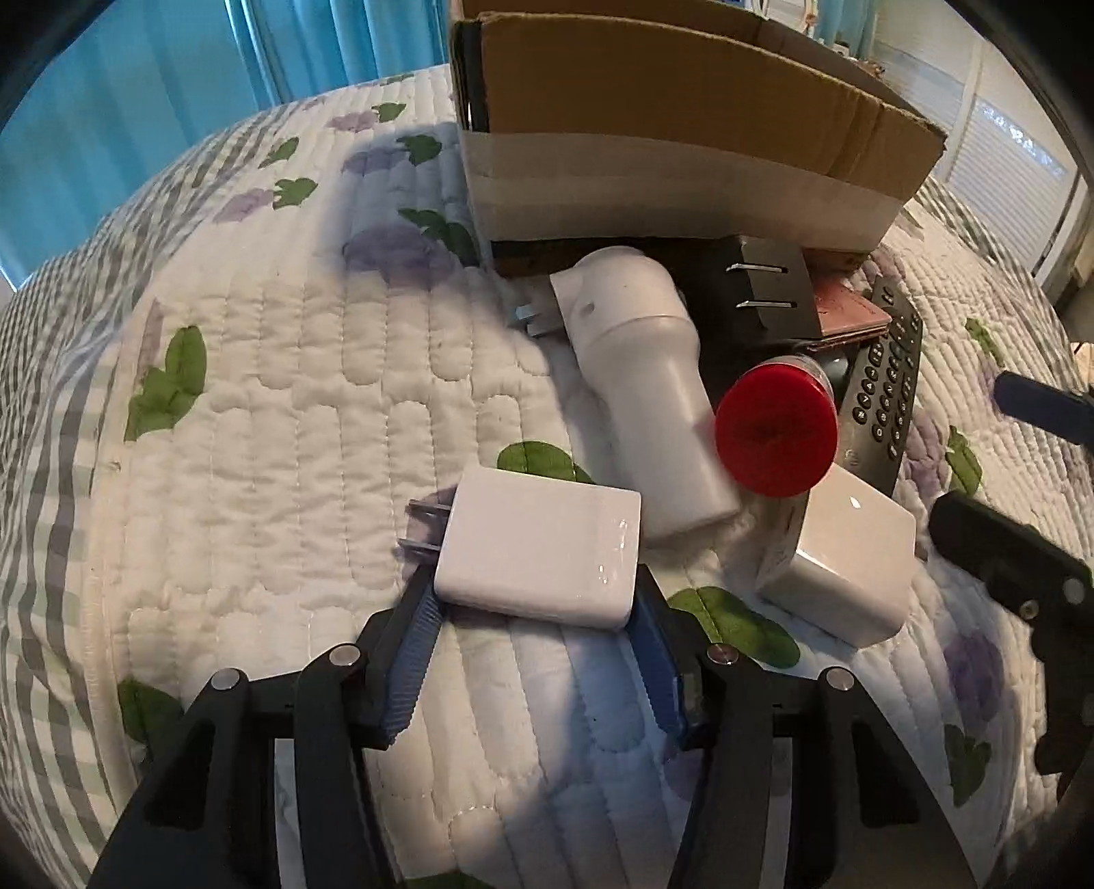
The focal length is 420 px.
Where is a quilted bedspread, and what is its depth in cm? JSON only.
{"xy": [313, 368], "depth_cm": 11.6}
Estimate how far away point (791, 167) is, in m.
0.10
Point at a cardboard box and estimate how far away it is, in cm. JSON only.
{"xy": [609, 118], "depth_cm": 9.0}
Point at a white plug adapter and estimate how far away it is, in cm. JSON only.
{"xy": [537, 548], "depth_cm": 10.3}
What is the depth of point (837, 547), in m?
0.10
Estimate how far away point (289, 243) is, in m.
0.13
